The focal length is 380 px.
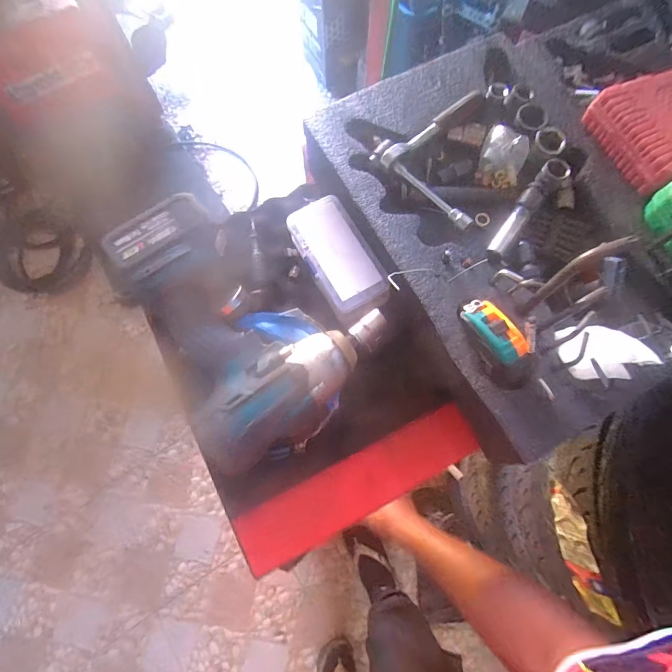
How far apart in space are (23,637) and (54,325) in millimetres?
987

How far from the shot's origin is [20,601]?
1.20 meters

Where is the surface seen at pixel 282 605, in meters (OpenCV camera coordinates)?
(-0.162, 0.822, 1.172)

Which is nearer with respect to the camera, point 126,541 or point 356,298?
point 356,298

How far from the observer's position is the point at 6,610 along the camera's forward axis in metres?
1.19

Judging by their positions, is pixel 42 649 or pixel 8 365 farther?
pixel 8 365

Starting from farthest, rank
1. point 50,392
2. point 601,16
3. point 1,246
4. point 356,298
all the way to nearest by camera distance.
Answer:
1. point 1,246
2. point 50,392
3. point 601,16
4. point 356,298

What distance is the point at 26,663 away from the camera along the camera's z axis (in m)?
1.15

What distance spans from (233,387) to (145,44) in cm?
162.8

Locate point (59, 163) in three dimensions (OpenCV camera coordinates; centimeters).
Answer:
(-111.2, -69.2, 154.4)

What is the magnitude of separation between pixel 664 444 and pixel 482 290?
271 mm

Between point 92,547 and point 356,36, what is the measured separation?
1.98m

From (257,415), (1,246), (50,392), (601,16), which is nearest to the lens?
(257,415)

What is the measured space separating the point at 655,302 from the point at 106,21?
5.852 ft

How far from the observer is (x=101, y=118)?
1507 mm

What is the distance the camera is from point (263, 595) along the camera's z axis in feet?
3.88

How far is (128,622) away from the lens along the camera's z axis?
1158 mm

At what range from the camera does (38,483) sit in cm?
127.6

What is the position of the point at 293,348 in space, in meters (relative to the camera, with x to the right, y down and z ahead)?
(-0.041, 0.012, 0.371)

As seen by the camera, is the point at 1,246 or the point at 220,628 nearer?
the point at 220,628

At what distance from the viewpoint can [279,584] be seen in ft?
3.91

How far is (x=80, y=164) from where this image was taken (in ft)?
5.13

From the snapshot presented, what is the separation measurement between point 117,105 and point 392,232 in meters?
1.66
